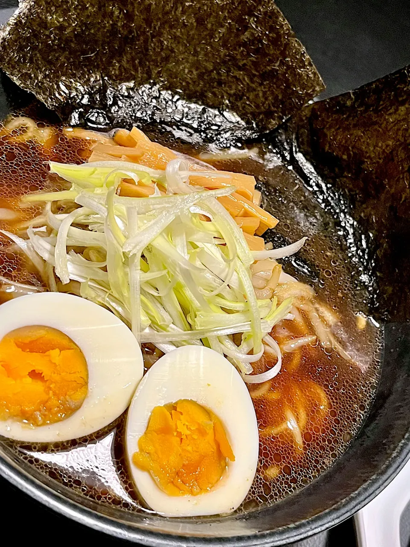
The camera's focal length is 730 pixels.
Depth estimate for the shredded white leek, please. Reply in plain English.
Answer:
I'd estimate 0.249 m.
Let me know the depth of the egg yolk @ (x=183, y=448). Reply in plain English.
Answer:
The camera is 0.218 m from the egg yolk @ (x=183, y=448).
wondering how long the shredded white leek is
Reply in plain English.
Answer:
0.101 m or so.
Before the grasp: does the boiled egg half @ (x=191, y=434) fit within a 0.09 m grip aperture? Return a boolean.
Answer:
true
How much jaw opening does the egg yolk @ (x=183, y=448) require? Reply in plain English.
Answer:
Somewhere near 0.028 m.
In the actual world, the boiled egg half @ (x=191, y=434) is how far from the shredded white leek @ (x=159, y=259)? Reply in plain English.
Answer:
Best guess: 0.062 m.
